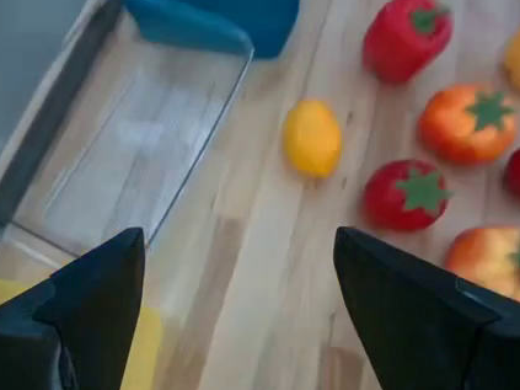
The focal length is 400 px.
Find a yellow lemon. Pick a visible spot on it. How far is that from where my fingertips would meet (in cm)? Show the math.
Where the fingertips would meet: pixel (239, 248), depth ≈ 11.0 cm
Yellow lemon: pixel (312, 131), depth ≈ 37.3 cm
Forward = object depth - fingertip depth = 37.3 - 11.0 = 26.3 cm
Right of the fingertips ≈ 9.3 cm
Down from the fingertips ≈ -6.4 cm
Straight-line distance = √(forward² + right² + down²) = √(26.3² + 9.3² + (-6.4)²) = 28.6 cm
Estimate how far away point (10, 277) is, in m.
0.376
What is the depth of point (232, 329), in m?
0.356
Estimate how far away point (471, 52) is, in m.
0.460
